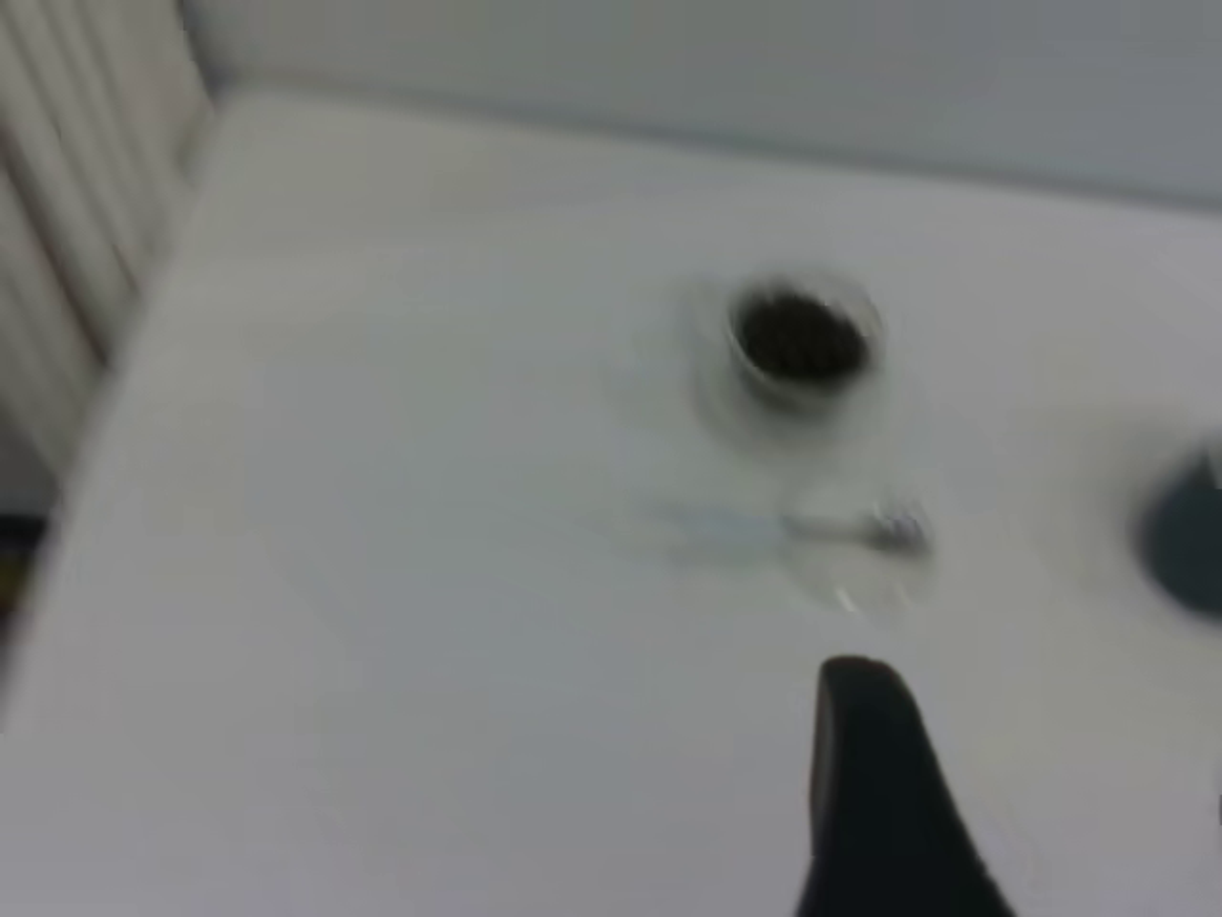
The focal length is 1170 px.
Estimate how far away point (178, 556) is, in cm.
62.3
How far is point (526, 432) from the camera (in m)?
0.676
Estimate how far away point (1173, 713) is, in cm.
61.4
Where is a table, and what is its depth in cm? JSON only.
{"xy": [382, 574], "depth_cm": 62.6}
